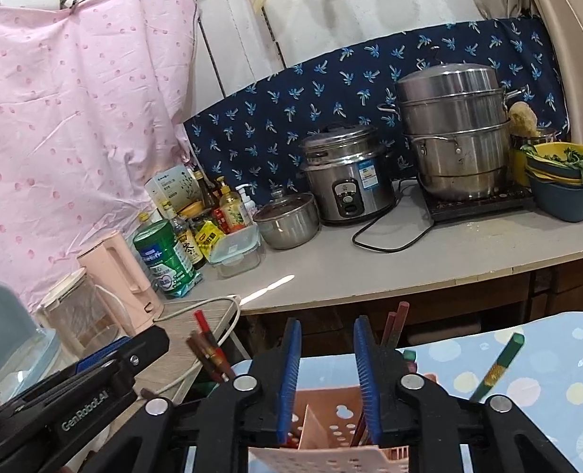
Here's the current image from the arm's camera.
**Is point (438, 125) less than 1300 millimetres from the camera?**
Yes.

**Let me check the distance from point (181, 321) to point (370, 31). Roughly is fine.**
Close to 1120 millimetres.

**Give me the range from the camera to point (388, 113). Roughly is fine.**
The camera is 898 millimetres from point (388, 113).

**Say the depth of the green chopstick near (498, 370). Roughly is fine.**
The green chopstick near (498, 370) sits about 114 millimetres away.

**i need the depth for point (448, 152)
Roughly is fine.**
571 millimetres or so.

